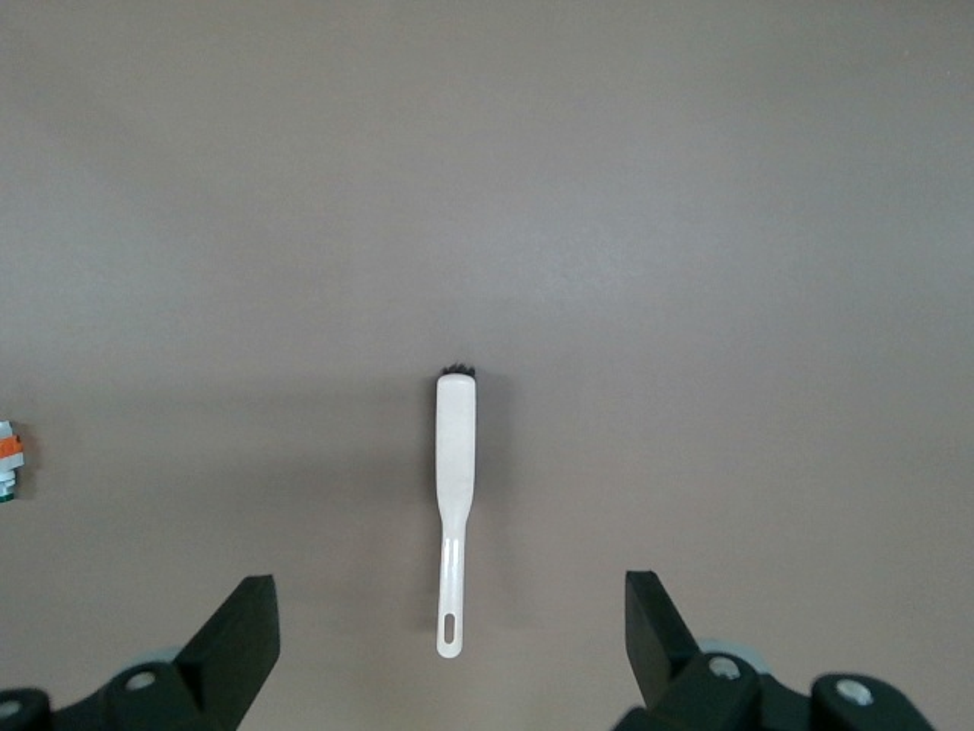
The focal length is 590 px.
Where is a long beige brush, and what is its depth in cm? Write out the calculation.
Position in the image: (452, 443)
Endpoints: (449, 658), (457, 372)
Apparent size = √((457 − 449)² + (658 − 372)²) = 286 px
Physical size ≈ 28.7 cm
Distance = focal length × physical size ÷ apparent size = 590 × 28.7 ÷ 286 = 59.2 cm
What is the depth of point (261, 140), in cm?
60.5
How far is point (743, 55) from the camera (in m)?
0.597
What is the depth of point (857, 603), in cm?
65.6
